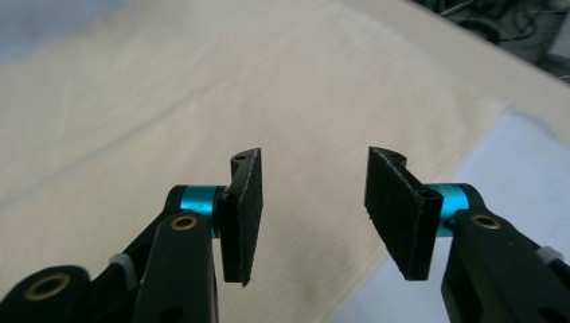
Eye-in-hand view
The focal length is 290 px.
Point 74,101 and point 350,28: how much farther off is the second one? 1.4 inches.
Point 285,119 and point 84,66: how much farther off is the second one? 1.9 inches.
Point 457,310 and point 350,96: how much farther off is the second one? 6.5 inches.
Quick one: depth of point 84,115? 9.3 inches.
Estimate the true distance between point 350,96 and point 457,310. 7.3 inches.
